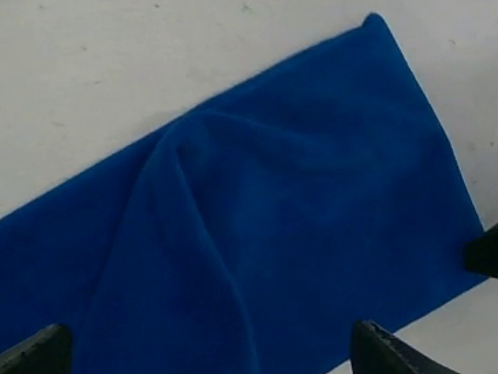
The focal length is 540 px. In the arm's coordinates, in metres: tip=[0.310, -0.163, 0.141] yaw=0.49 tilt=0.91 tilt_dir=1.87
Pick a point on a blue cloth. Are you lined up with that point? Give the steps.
Blue cloth: pixel (210, 262)
Going straight down, the gripper lands at: (163, 299)
Error right in the image ≈ 0.022 m
Error up in the image ≈ 0.019 m
Image right, in the arm's axes = (cos(yaw), sin(yaw)) = (cos(0.49), sin(0.49)) = (0.882, 0.471)
Image up, in the arm's axes = (-sin(yaw), cos(yaw)) = (-0.471, 0.882)
Move = error right × image right + error up × image up = 0.022 × (0.882, 0.471) + 0.019 × (-0.471, 0.882) = (0.010, 0.027) m
Target = tip + move = (0.310, -0.163) + (0.010, 0.027) = (0.320, -0.136) m
Length of the move = √(0.010² + 0.027²) = 0.029 m
Lined up (within 0.02 m)? 0.029 ≥ 0.02, so no
